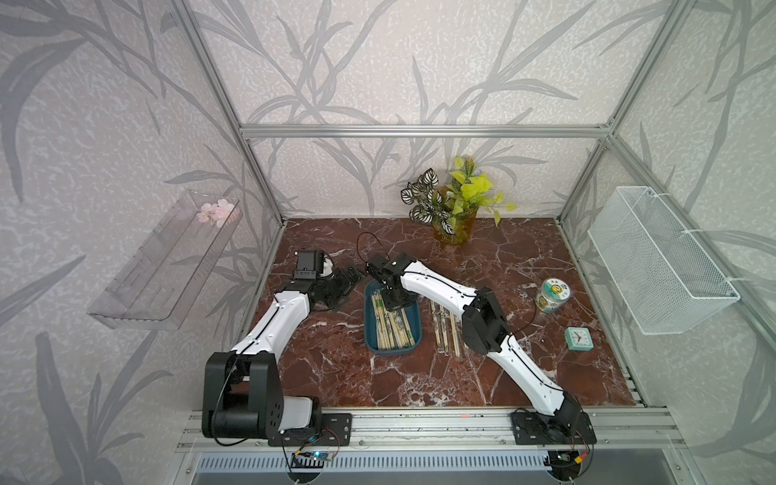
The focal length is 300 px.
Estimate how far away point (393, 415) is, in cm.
78.2
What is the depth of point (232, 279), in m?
0.97
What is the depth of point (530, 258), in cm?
110.2
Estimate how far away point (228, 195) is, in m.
0.94
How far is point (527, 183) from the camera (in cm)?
115.6
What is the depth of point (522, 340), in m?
0.90
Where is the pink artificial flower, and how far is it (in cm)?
(224, 214), 77.0 cm
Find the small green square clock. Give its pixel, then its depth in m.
(576, 339), 0.882 m
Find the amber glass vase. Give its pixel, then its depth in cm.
(461, 225), 118.4 cm
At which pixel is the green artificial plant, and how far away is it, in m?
(456, 205), 0.969 m
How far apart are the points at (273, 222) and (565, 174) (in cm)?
117.3
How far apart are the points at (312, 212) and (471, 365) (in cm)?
85.8
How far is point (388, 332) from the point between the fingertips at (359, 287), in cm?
16.7
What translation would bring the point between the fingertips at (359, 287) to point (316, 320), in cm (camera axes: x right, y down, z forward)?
-14.7, 11.5, 6.9
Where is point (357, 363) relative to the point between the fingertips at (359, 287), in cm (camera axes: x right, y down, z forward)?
-0.2, 21.7, -1.7
